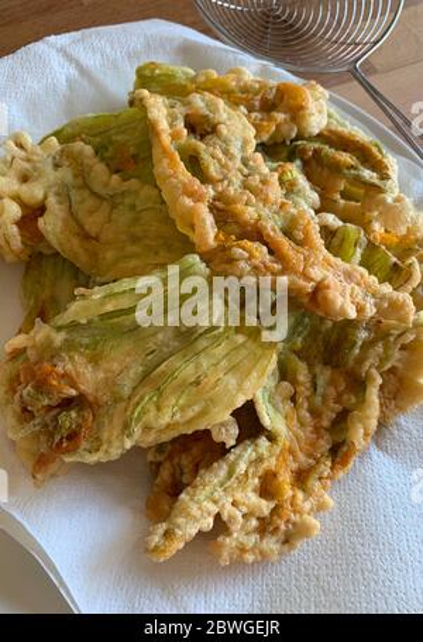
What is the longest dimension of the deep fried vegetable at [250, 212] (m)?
0.125 metres
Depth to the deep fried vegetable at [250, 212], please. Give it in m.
0.430 metres
